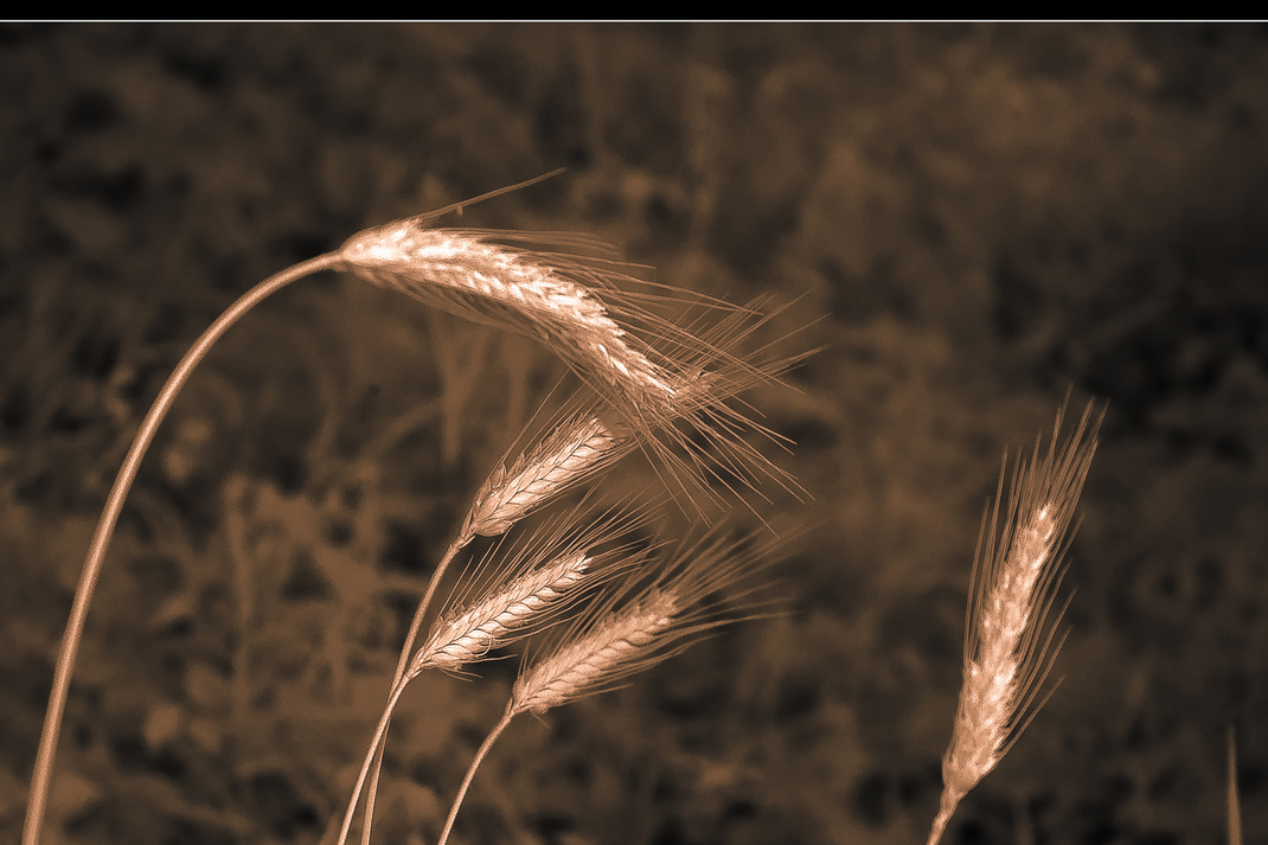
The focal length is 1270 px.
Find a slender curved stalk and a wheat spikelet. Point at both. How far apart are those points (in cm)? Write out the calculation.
Slender curved stalk: at (84, 602), depth ≈ 30.8 cm
Wheat spikelet: at (602, 343), depth ≈ 31.1 cm
Gap across the image ≈ 14.1 cm
Depth gap = 31.1 - 30.8 = 0.3 cm
Total distance = √(gap across the image² + depth gap²) = √(14.1² + 0.3²) = 14.1 cm
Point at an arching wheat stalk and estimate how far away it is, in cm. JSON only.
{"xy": [999, 654], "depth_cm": 34.3}
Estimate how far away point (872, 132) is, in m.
0.374
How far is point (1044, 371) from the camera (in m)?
0.375
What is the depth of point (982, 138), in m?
0.375
